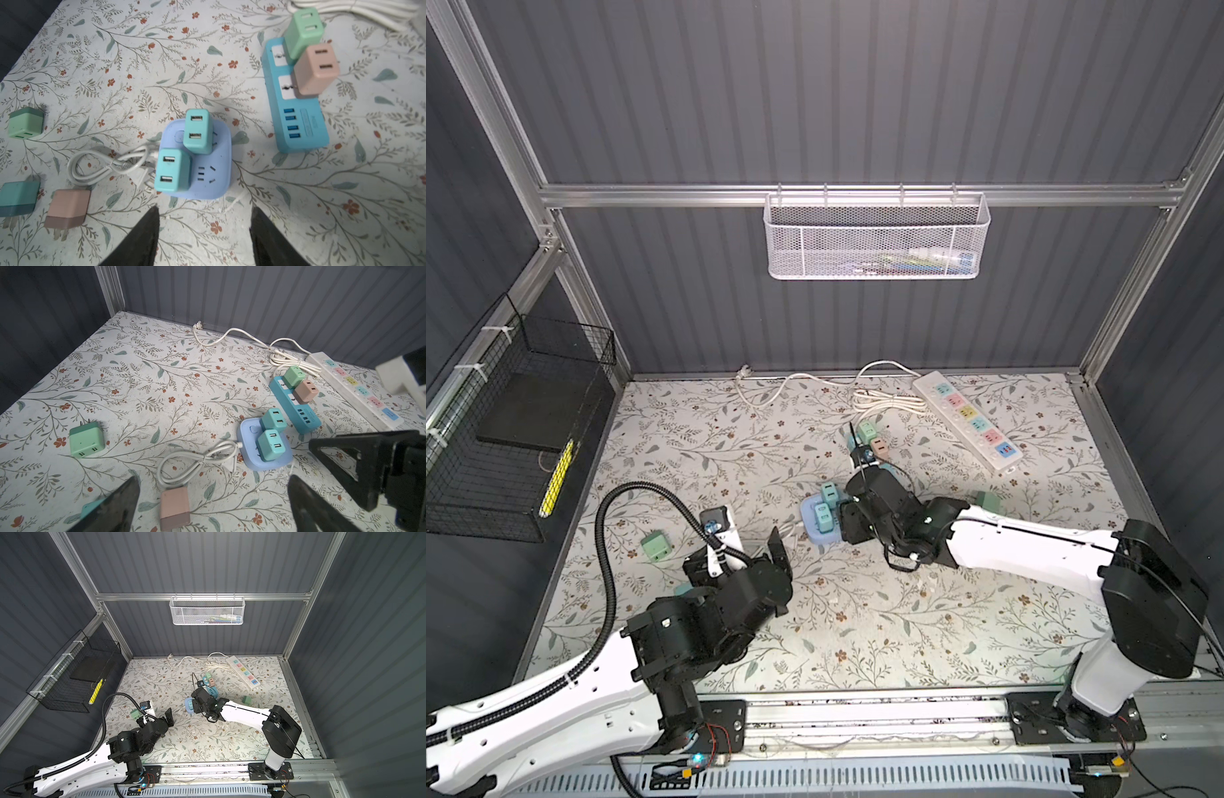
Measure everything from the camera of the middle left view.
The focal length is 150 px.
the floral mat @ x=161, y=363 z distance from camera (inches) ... 16.9
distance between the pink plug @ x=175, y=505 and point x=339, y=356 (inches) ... 31.3
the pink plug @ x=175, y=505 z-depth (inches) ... 8.6
